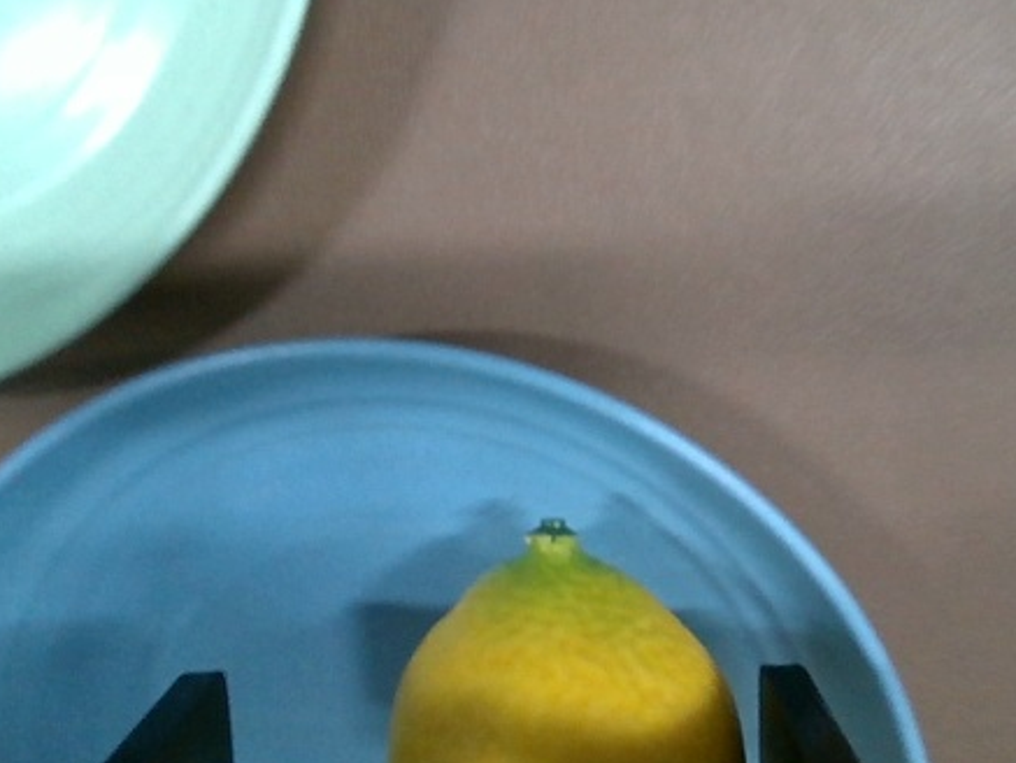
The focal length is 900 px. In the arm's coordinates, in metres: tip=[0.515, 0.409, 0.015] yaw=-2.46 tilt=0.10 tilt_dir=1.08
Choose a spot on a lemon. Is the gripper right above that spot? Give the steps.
Lemon: at (566, 743)
Spot straight below the gripper: (497, 680)
Error right in the picture ≈ 0.015 m
Error up in the picture ≈ 0.011 m (as if seen from straight overhead; perspective puts the point's pixel below the landing spot)
Picture right, in the arm's axes = (cos(yaw), sin(yaw)) = (cos(-2.46), sin(-2.46)) = (-0.777, -0.630)
Picture up, in the arm's axes = (-sin(yaw), cos(yaw)) = (0.630, -0.777)
Move = error right × picture right + error up × picture up = 0.015 × (-0.777, -0.630) + 0.011 × (0.630, -0.777) = (-0.005, -0.018) m
Target = tip + move = (0.515, 0.409) + (-0.005, -0.018) = (0.510, 0.391) m
Distance to move = √((-0.005)² + (-0.018)²) = 0.019 m
Lined up (within 0.02 m)? 0.019 < 0.02, so yes
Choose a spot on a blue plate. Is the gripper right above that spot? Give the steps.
Blue plate: at (159, 559)
Spot straight below the gripper: (497, 680)
Error right in the picture ≈ -0.066 m
Error up in the picture ≈ 0.019 m
Picture right, in the arm's axes = (cos(yaw), sin(yaw)) = (cos(-2.46), sin(-2.46)) = (-0.777, -0.630)
Picture up, in the arm's axes = (-sin(yaw), cos(yaw)) = (0.630, -0.777)
Move = error right × picture right + error up × picture up = -0.066 × (-0.777, -0.630) + 0.019 × (0.630, -0.777) = (0.063, 0.027) m
Target = tip + move = (0.515, 0.409) + (0.063, 0.027) = (0.578, 0.436) m
Distance to move = √(0.063² + 0.027²) = 0.069 m
Lined up (within 0.02 m)? 0.069 ≥ 0.02, so no
